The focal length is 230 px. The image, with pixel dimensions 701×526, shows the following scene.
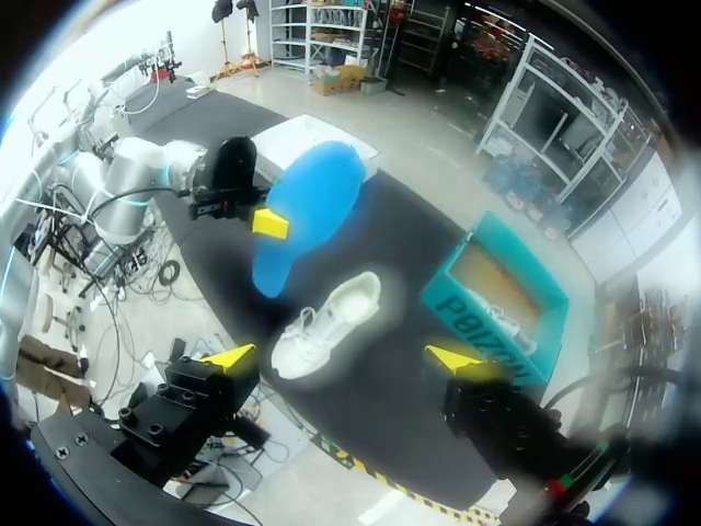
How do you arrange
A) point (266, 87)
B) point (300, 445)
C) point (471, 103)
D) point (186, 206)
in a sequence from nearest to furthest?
point (186, 206)
point (300, 445)
point (266, 87)
point (471, 103)

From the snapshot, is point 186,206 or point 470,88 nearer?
point 186,206

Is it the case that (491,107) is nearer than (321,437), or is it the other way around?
(321,437)

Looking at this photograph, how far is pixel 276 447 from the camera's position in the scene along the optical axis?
85.3cm

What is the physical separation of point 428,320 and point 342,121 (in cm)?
253.2

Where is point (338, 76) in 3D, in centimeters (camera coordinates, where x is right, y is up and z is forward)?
(-6.0, 261.3, 240.4)

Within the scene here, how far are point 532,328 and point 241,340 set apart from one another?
2.804 feet

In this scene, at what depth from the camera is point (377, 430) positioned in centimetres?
42.2

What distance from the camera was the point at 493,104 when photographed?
104.88 inches

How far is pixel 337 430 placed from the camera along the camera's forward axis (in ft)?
1.369

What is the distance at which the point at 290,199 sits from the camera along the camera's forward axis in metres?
0.225

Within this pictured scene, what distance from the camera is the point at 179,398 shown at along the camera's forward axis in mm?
53

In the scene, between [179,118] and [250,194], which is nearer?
[250,194]

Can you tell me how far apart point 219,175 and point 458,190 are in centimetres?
217.6

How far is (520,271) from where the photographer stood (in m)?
0.560

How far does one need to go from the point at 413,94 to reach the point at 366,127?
1.704m

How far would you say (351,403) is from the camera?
0.448 m

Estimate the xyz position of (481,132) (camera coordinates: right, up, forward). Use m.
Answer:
(1.874, 1.813, 2.341)

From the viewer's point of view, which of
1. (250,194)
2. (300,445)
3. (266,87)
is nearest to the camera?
(250,194)

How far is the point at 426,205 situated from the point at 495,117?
7.613 feet

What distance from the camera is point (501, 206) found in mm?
1899

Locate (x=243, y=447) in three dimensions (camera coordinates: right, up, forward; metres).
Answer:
(-0.500, -0.913, 0.812)

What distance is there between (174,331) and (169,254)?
60.2 cm
